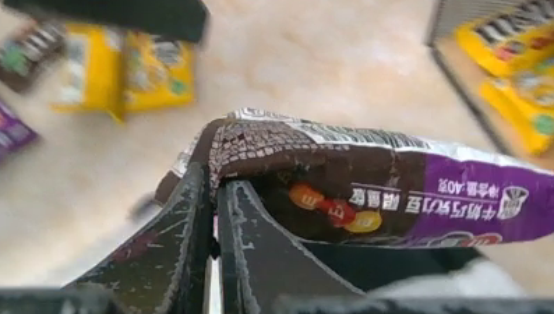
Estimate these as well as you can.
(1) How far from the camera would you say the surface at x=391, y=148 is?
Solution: 0.140 metres
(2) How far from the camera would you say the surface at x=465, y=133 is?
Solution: 0.482 metres
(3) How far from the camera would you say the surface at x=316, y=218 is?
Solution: 0.135 metres
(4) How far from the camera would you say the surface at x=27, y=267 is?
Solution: 0.446 metres
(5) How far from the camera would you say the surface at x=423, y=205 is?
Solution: 0.145 metres
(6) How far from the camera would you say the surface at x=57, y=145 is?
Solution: 0.498 metres
